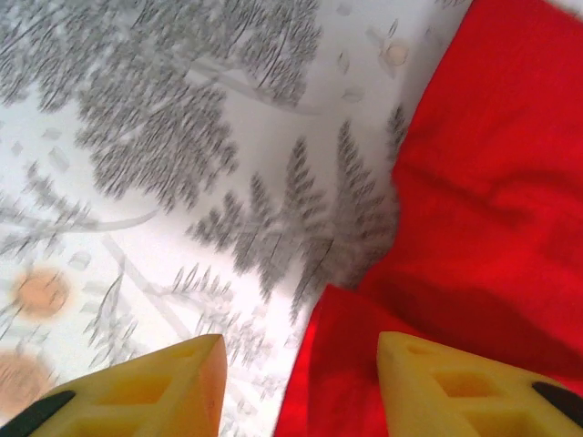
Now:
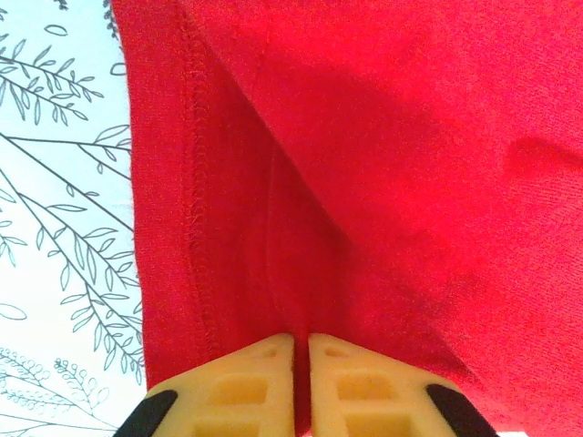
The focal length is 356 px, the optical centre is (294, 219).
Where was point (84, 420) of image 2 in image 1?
out of view
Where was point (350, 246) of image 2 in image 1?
out of view
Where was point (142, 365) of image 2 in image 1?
out of view
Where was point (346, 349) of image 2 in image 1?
on the gripper
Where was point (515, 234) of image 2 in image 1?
out of view
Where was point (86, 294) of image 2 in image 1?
out of view
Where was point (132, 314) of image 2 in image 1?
out of view
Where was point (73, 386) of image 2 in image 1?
out of view
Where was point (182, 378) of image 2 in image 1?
on the gripper
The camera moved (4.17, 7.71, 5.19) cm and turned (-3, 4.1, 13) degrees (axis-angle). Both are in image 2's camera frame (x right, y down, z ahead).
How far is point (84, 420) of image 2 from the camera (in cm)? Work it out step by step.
In image 1: out of view, so can't triangulate
Depth by eye ≈ 9.7 cm
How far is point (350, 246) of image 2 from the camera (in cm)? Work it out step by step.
In image 1: out of view, so can't triangulate
Depth by eye ≈ 9.3 cm
